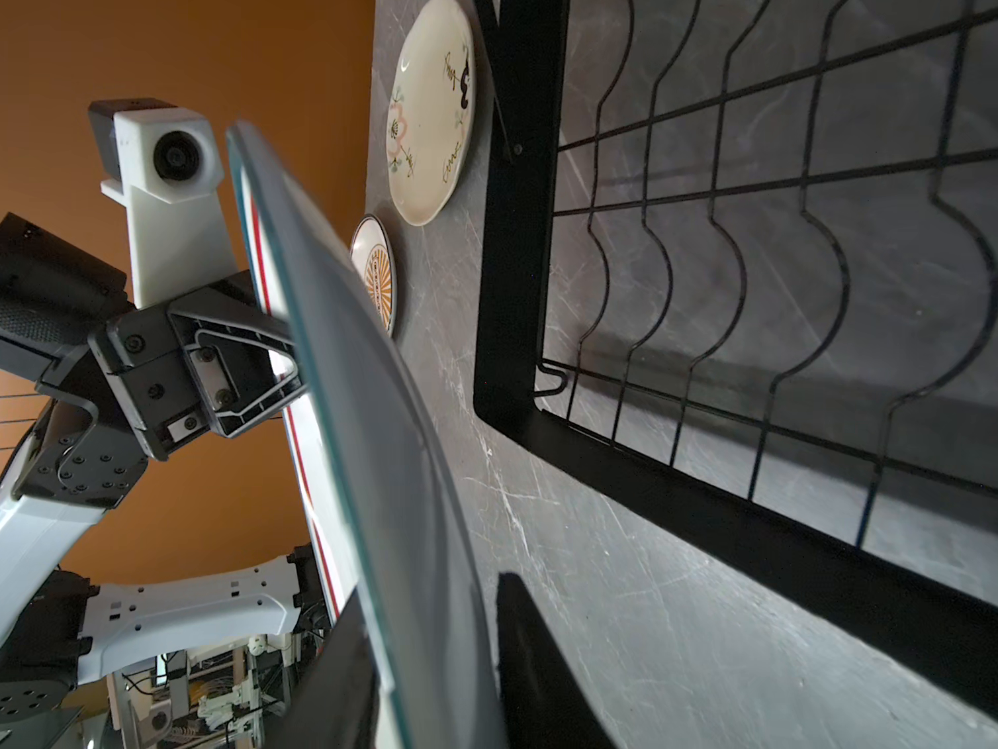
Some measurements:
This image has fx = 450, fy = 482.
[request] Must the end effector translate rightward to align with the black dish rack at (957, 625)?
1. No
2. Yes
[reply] 2.
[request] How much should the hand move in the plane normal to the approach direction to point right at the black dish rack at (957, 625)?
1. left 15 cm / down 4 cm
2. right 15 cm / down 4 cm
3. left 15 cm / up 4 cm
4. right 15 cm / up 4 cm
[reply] 2.
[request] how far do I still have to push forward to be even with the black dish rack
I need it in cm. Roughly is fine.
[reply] 2 cm
